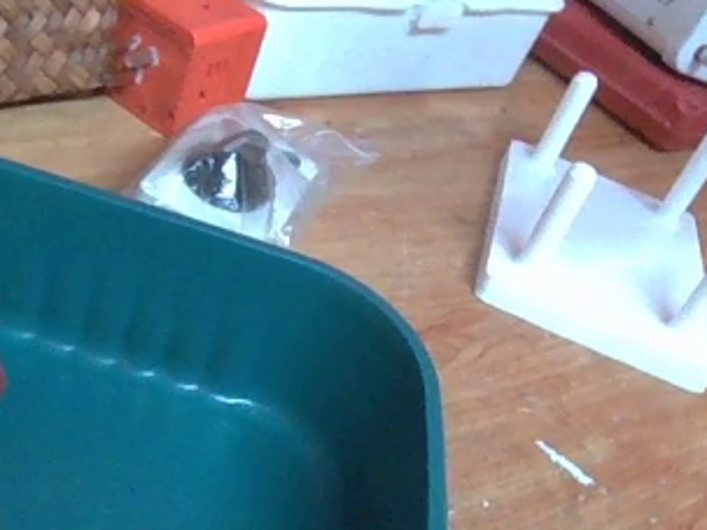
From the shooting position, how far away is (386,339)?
0.976 ft

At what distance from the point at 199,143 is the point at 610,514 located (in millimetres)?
221

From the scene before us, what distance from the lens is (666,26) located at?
26.47 inches

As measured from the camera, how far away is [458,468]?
0.351 metres

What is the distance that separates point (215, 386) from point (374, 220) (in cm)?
16.7

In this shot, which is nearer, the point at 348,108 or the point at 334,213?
the point at 334,213

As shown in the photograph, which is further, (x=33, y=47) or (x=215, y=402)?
(x=33, y=47)

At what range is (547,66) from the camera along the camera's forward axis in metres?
0.730

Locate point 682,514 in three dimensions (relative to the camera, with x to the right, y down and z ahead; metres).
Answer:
(0.132, 0.100, 0.374)

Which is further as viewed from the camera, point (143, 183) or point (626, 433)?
point (626, 433)

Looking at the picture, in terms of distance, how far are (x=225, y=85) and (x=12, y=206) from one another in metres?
0.199

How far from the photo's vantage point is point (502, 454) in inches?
14.39

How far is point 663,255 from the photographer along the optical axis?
51.4 cm

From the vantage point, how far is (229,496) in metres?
0.297

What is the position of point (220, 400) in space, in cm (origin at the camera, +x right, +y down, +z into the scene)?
(-4.8, 4.9, 32.7)

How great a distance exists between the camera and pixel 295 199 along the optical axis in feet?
1.284

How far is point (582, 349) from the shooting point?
1.452ft

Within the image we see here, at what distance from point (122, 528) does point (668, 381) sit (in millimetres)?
281

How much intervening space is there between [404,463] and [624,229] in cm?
29.7

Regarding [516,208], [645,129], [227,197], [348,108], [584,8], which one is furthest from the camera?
[584,8]

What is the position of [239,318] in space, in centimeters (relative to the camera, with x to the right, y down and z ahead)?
(-4.0, 1.9, 31.4)

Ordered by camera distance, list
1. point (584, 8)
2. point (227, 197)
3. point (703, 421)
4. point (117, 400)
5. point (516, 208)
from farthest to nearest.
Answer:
point (584, 8)
point (516, 208)
point (703, 421)
point (227, 197)
point (117, 400)

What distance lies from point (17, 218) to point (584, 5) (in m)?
0.576
